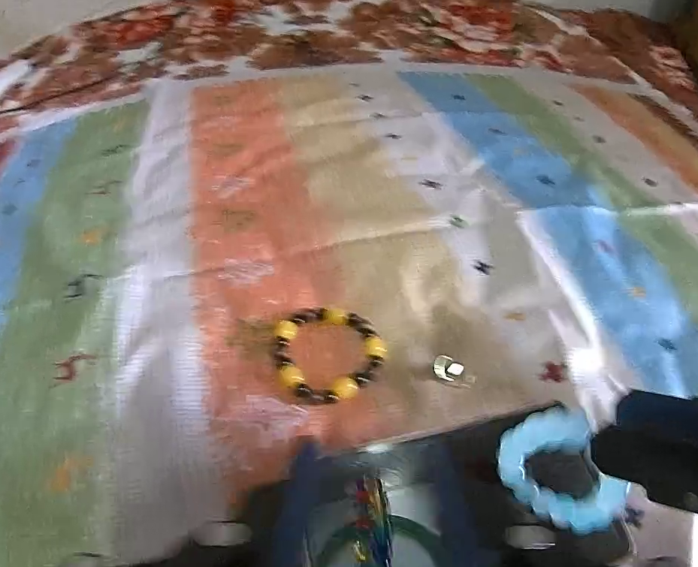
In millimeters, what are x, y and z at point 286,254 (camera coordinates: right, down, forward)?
(-52, -25, 383)

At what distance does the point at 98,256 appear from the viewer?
375mm

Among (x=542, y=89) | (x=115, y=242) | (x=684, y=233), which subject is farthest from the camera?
(x=542, y=89)

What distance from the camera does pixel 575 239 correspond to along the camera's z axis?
401 mm

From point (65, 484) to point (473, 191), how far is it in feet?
1.414

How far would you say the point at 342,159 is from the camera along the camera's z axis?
0.485 meters

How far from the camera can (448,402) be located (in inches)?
11.29

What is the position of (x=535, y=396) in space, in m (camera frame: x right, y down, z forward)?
(0.126, 0.075, 0.287)

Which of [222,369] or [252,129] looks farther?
[252,129]

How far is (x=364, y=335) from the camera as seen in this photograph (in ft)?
1.067

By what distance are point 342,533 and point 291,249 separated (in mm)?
236

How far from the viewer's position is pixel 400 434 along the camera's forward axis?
0.270 meters

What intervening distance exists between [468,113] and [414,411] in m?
0.462

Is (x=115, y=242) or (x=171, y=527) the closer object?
(x=171, y=527)

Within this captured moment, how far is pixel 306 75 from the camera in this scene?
2.187 feet

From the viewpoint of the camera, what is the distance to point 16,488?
22.1 centimetres

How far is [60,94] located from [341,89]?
0.505m
